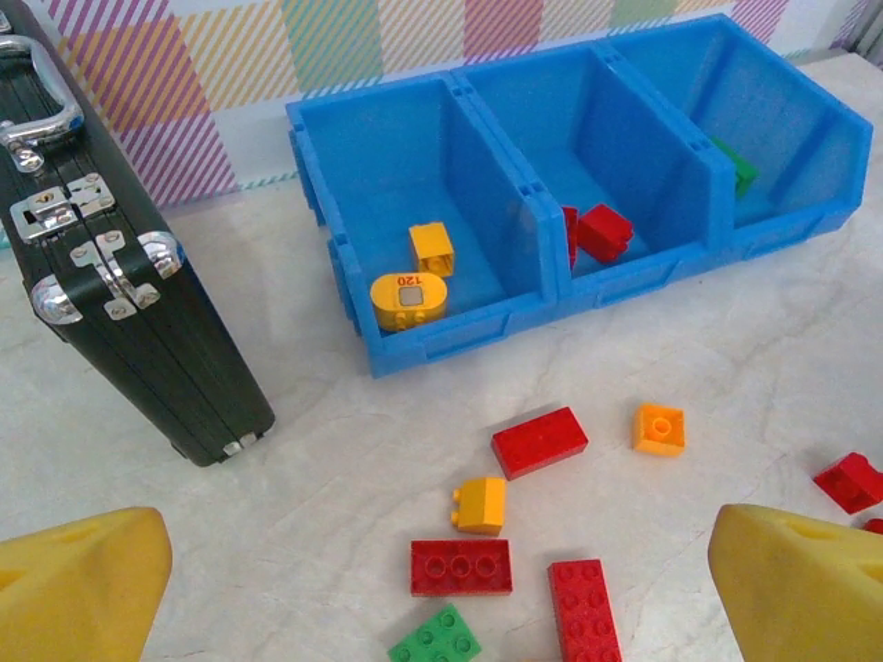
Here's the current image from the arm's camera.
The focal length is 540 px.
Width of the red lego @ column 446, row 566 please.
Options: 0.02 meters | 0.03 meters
0.03 meters

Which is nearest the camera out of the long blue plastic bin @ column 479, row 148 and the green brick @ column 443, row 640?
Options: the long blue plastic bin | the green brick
the green brick

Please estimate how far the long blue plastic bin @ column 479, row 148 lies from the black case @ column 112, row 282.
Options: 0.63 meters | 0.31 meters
0.31 meters

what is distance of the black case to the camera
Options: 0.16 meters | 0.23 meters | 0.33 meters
0.23 meters

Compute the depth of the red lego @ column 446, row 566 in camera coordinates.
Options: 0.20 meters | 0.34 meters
0.34 meters

